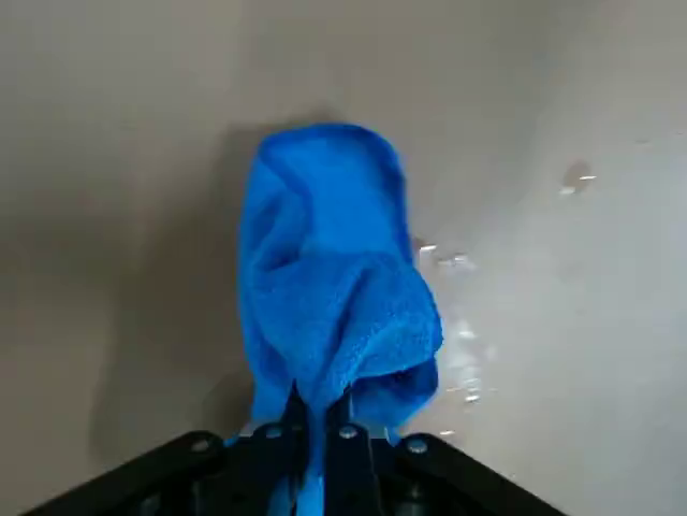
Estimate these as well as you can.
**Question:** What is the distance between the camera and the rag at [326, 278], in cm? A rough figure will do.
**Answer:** The rag at [326, 278] sits about 14 centimetres away.

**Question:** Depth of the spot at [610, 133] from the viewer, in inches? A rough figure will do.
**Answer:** Approximately 9 inches.

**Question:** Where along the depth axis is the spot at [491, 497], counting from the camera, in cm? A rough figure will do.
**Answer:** Close to 8 centimetres.

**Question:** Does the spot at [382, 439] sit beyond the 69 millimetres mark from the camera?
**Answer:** yes

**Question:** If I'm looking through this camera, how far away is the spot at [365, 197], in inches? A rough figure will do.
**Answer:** Maybe 7 inches.

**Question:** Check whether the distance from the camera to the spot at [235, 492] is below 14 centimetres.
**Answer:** yes

